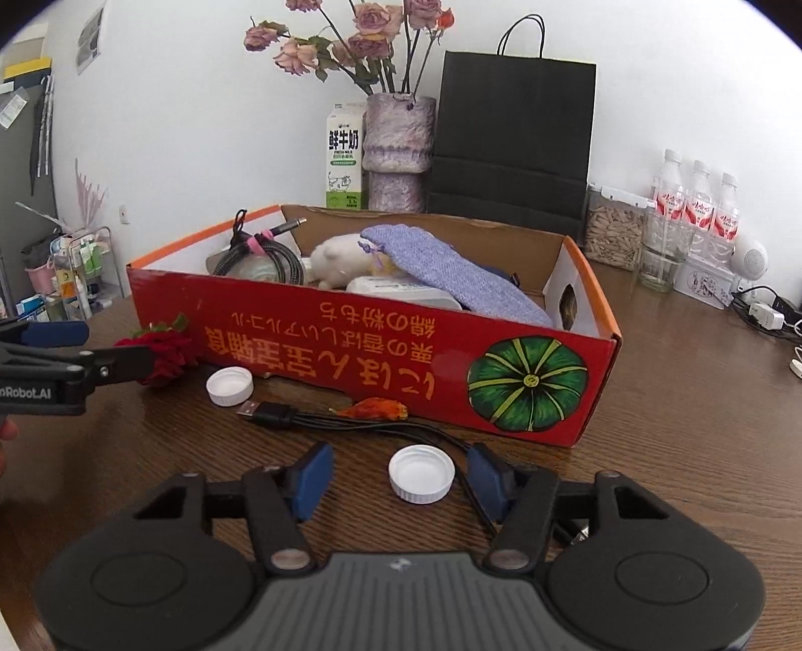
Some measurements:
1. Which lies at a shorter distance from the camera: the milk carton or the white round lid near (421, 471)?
The white round lid.
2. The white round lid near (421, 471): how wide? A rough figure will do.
3 centimeters.
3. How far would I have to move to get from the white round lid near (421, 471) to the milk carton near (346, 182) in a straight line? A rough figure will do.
64 centimeters.
